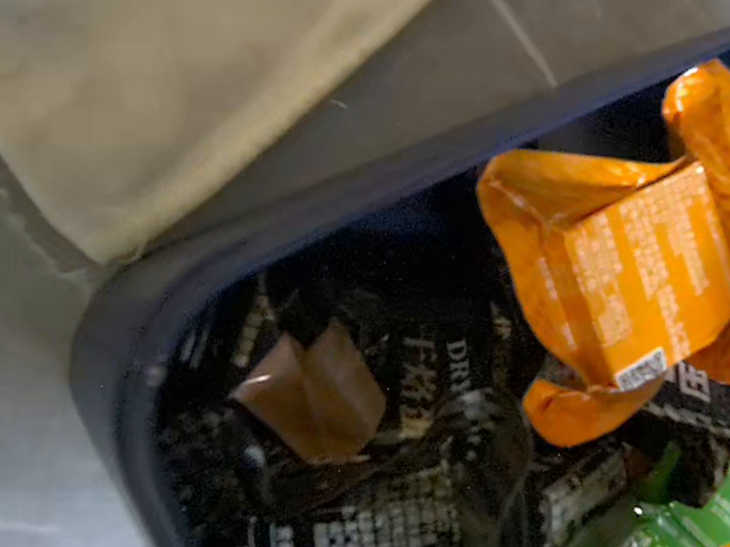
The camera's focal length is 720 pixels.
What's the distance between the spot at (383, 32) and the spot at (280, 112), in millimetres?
31 mm
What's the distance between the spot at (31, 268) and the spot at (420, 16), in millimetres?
97 mm
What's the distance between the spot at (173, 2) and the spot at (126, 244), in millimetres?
44 mm
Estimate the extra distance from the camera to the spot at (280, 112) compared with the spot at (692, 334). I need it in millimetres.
25 mm
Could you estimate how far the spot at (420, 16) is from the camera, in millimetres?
180 mm
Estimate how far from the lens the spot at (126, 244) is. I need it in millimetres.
151 mm
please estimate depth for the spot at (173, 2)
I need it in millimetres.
150 mm
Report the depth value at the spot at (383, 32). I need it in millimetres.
168 mm
